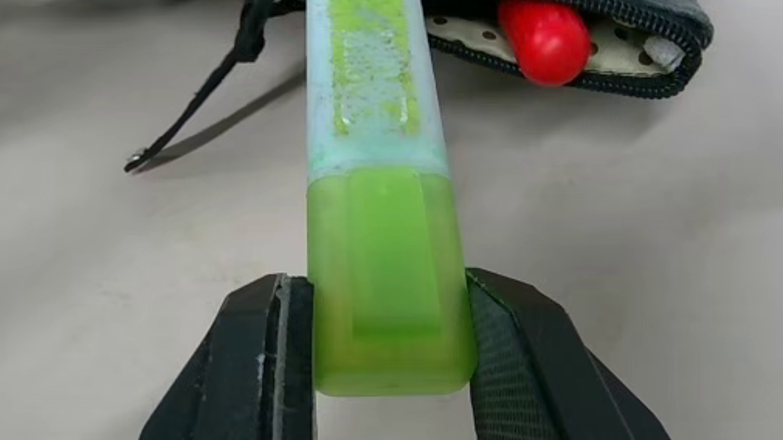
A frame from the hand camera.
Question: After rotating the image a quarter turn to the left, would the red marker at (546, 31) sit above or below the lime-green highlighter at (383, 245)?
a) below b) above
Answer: b

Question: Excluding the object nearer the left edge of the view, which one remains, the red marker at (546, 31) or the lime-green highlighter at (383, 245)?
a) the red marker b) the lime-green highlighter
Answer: a

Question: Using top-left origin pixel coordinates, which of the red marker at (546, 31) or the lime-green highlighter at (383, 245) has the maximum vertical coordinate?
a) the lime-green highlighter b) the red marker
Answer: a

